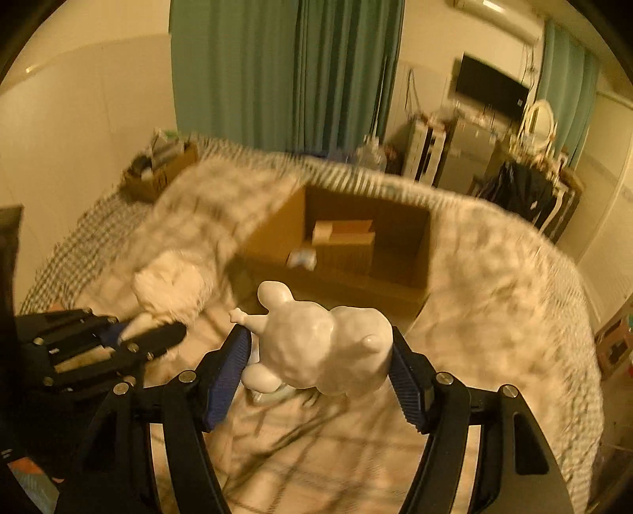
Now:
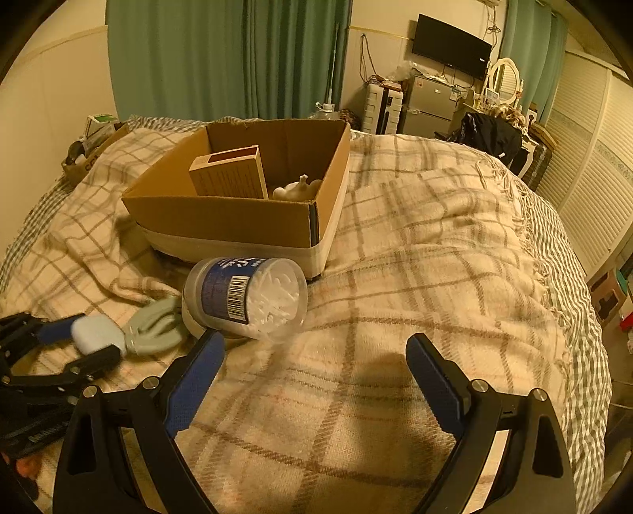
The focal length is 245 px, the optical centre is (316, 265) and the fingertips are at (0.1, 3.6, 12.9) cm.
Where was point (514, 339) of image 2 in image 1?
[527, 386]
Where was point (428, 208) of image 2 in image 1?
[482, 283]
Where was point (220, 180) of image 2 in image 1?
[338, 256]
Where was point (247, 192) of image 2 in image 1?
[357, 267]
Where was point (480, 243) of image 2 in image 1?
[514, 315]
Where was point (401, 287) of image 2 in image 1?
[463, 349]
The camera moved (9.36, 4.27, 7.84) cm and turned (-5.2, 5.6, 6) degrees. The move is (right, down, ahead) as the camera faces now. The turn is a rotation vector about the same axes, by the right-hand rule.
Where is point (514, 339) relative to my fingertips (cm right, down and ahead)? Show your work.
Same point in image 1: (527, 386)
Lens distortion: too large to triangulate
Estimated depth ≈ 12.1 cm
Right of the camera ≈ 13.6 cm
Down from the camera ≈ 5.1 cm
Offset = (right, down, depth) - fingertips = (13.6, 5.1, 12.1) - (0.1, 3.6, 12.9) = (13.5, 1.5, -0.8) cm
Between the fingers? no
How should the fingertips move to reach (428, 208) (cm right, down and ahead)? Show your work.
Same point in image 1: (482, 283)
Lens distortion: too large to triangulate
Estimated depth ≈ 25.3 cm
Right of the camera ≈ 12.8 cm
Down from the camera ≈ -6.4 cm
Offset = (right, down, depth) - fingertips = (12.8, -6.4, 25.3) - (0.1, 3.6, 12.9) = (12.7, -10.0, 12.4) cm
Between the fingers? no
